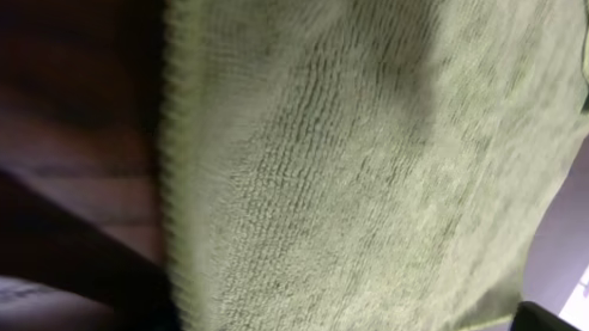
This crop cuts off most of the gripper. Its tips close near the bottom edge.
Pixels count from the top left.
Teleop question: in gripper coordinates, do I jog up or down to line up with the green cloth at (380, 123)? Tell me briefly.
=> Move up.
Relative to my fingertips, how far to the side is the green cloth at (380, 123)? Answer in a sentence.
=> Measured sideways from the fingers, the position of the green cloth at (380, 123) is 1.1 cm to the right.
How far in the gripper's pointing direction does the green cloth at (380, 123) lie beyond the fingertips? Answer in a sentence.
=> The gripper's remaining advance to be level with the green cloth at (380, 123) is 3.9 cm.
